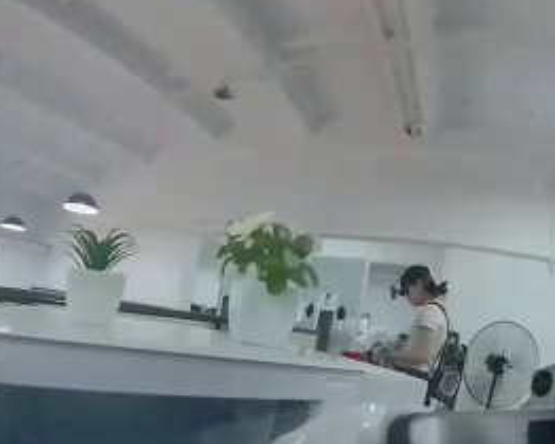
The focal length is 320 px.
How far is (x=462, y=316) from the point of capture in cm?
302.6

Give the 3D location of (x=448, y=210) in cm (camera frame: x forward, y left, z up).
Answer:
(342.0, -176.8, 19.2)

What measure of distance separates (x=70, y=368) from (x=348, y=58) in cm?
350.9

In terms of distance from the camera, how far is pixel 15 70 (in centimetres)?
292.4

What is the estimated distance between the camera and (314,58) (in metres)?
3.207

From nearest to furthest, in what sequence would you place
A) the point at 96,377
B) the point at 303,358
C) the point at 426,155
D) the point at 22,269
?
1. the point at 96,377
2. the point at 303,358
3. the point at 426,155
4. the point at 22,269

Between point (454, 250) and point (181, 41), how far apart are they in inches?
130.85

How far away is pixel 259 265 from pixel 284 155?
3.994 meters

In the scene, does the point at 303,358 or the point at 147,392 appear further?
the point at 303,358

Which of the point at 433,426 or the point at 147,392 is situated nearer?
the point at 433,426

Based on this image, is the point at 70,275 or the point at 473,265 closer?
the point at 70,275

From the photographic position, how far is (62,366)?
0.141 metres

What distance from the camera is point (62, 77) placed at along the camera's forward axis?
3228 mm

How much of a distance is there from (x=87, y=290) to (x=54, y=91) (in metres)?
4.294

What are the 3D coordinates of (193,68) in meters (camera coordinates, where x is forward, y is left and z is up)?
(3.390, 0.797, 1.656)

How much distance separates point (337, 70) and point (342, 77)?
0.297ft

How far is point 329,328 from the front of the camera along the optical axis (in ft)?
11.918

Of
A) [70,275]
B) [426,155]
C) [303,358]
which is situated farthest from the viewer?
[426,155]

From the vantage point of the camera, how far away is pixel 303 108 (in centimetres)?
380.3

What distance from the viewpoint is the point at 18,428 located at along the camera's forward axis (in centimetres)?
26.0

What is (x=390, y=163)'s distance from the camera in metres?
3.801

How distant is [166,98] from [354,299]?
318.4 cm

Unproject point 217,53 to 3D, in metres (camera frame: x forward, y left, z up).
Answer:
(3.223, 0.521, 1.700)
